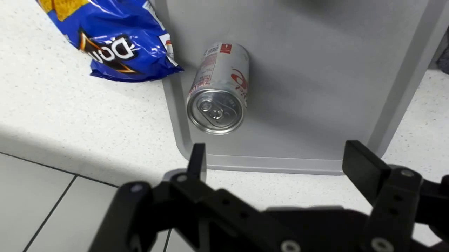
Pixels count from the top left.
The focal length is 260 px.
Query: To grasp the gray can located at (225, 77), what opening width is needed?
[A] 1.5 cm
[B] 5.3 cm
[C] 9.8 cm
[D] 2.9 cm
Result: [B] 5.3 cm
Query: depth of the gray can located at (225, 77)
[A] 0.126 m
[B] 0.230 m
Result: [B] 0.230 m
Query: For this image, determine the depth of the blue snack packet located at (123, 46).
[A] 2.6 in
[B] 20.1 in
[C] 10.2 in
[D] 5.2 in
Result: [C] 10.2 in
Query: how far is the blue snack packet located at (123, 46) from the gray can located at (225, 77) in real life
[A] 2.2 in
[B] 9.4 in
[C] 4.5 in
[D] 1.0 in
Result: [C] 4.5 in
